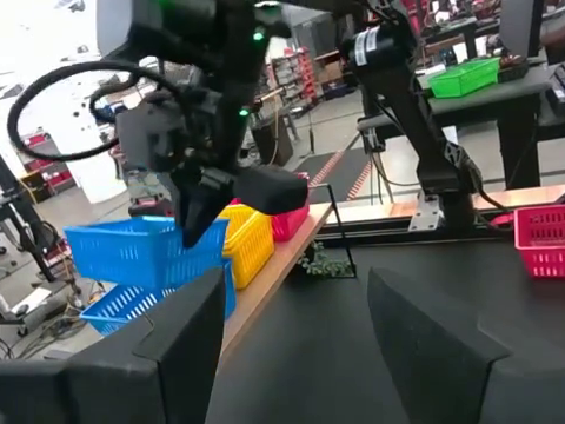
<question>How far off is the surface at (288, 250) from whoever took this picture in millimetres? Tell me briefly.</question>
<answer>I'd estimate 542 millimeters.</answer>
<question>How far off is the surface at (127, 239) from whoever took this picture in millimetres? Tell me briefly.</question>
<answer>I'd estimate 357 millimeters.</answer>
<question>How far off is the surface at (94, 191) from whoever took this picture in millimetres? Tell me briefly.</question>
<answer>I'd estimate 4619 millimeters.</answer>
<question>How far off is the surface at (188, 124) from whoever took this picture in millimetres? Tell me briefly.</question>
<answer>I'd estimate 281 millimeters.</answer>
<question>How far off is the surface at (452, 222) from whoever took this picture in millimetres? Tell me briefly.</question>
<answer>I'd estimate 700 millimeters.</answer>
